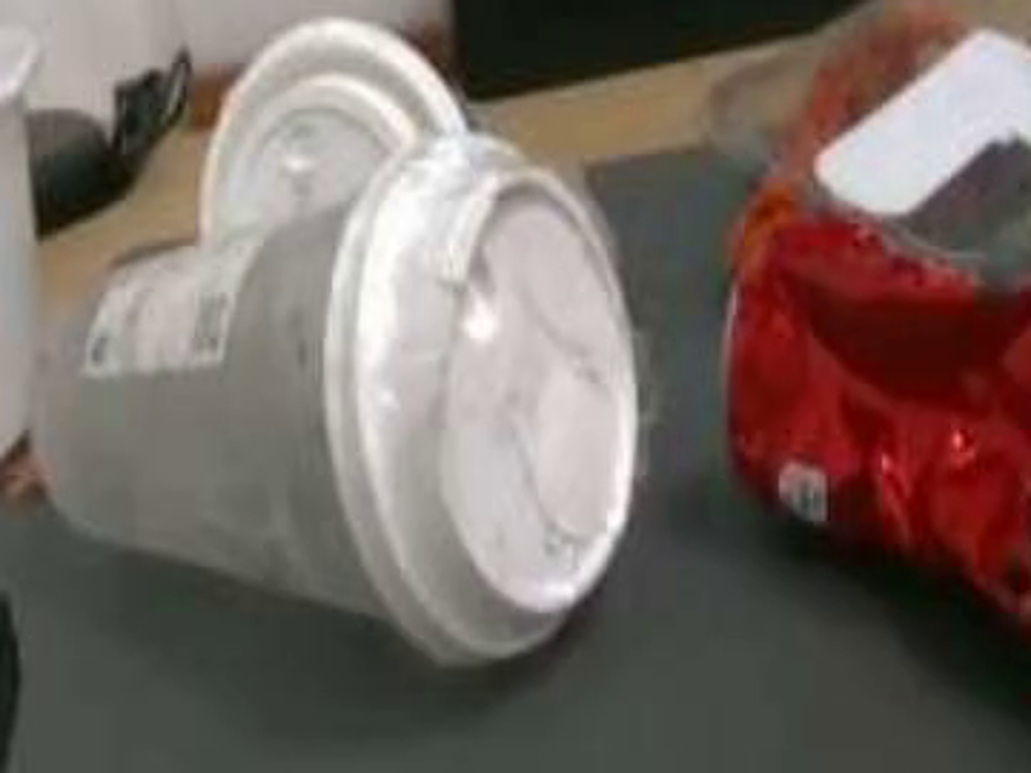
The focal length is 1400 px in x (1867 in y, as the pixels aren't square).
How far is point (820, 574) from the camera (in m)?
0.32
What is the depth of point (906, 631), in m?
0.29
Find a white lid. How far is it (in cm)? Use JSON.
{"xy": [342, 98], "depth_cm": 40.3}
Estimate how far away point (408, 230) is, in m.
0.28
